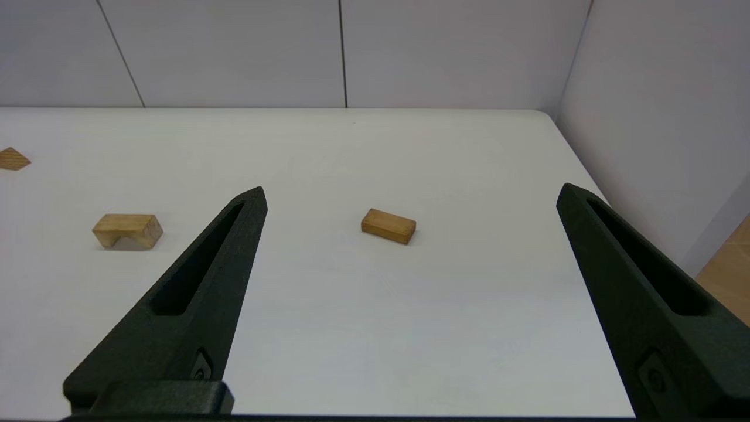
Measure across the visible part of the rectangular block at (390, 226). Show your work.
Physical span ≈ 6.2 cm
Endpoints: (363, 218), (414, 234)
Span in the image = √((414 - 363)² + (234 - 218)²) = 53 px
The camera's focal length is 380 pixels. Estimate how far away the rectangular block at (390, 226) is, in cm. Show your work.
Depth = focal length · physical span / span in the image = 380 · 6.2 / 53 = 44.5 cm
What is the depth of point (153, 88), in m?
0.686
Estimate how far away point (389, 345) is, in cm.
33.6
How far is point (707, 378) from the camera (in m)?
0.065
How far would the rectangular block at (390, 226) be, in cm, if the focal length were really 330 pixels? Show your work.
Depth = focal length · physical span / span in the image = 330 · 6.2 / 53 = 38.6 cm
